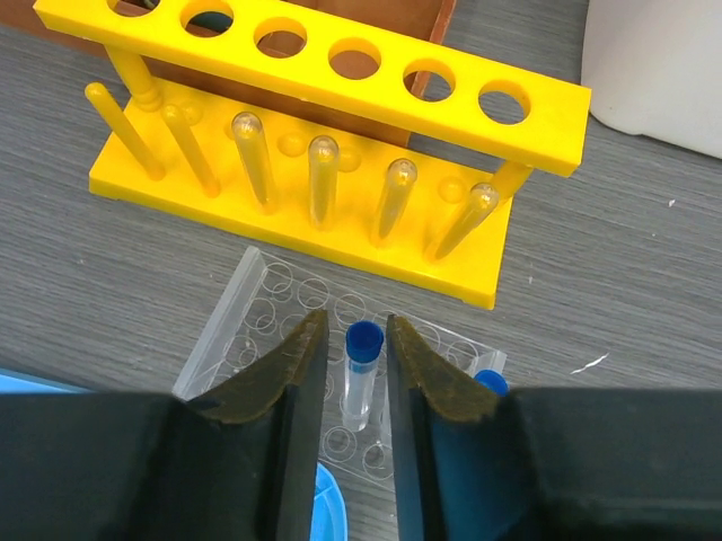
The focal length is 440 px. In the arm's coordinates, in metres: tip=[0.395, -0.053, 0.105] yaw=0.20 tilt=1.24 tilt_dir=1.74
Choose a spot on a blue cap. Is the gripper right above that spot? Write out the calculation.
Blue cap: at (364, 335)
Spot straight below the gripper: (354, 324)
Error right in the image ≈ 0.003 m
Error up in the image ≈ -0.004 m
Image right, in the arm's axes = (cos(yaw), sin(yaw)) = (cos(0.20), sin(0.20)) = (0.980, 0.199)
Image up, in the arm's axes = (-sin(yaw), cos(yaw)) = (-0.199, 0.980)
Move = error right × image right + error up × image up = 0.003 × (0.980, 0.199) + (-0.004) × (-0.199, 0.980) = (0.004, -0.003) m
Goal = tip + move = (0.395, -0.053) + (0.004, -0.003) = (0.399, -0.056) m
Distance to move = √(0.004² + (-0.003)²) = 0.005 m
Lined up (within 0.02 m)? 0.005 < 0.02, so yes
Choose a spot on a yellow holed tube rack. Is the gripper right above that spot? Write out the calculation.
Yellow holed tube rack: at (357, 202)
Spot straight below the gripper: (354, 324)
Error right in the image ≈ 0.006 m
Error up in the image ≈ 0.085 m
Image right, in the arm's axes = (cos(yaw), sin(yaw)) = (cos(0.20), sin(0.20)) = (0.980, 0.199)
Image up, in the arm's axes = (-sin(yaw), cos(yaw)) = (-0.199, 0.980)
Move = error right × image right + error up × image up = 0.006 × (0.980, 0.199) + 0.085 × (-0.199, 0.980) = (-0.011, 0.084) m
Goal = tip + move = (0.395, -0.053) + (-0.011, 0.084) = (0.384, 0.031) m
Distance to move = √((-0.011)² + 0.084²) = 0.085 m
Lined up (within 0.02 m)? 0.085 ≥ 0.02, so no
